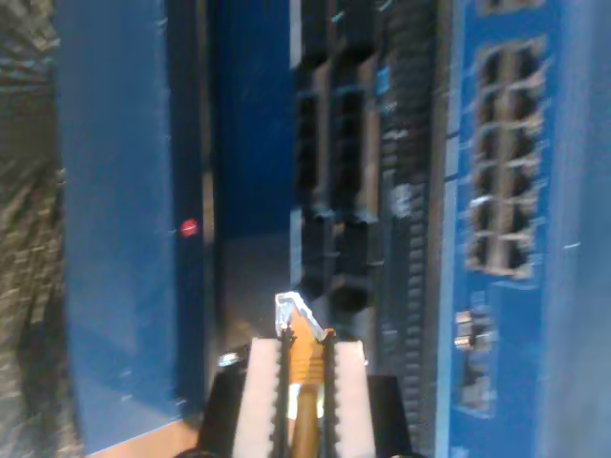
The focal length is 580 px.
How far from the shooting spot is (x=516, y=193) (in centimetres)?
21.6

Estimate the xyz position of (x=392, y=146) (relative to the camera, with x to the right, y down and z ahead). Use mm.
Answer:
(33, -33, 241)

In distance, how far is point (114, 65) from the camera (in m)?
0.35

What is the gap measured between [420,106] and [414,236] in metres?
0.05

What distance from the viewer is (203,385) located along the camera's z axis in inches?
15.68

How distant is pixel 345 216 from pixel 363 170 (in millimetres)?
25

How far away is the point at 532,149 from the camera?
21.0 centimetres

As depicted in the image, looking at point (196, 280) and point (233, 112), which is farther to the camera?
point (196, 280)

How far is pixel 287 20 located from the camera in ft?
0.99

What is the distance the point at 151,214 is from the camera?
39.2cm

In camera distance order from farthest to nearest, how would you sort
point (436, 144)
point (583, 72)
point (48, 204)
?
point (48, 204), point (436, 144), point (583, 72)

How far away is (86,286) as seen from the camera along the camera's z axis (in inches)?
14.47

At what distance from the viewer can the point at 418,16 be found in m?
0.23

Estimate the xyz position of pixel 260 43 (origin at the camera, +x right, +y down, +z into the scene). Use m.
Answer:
(-0.029, -0.102, 0.323)

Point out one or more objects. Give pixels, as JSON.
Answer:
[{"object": "cable", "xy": [305, 424]}]

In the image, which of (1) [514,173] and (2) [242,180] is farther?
(2) [242,180]

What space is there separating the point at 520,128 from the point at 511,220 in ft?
0.11

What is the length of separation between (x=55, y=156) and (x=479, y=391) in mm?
245
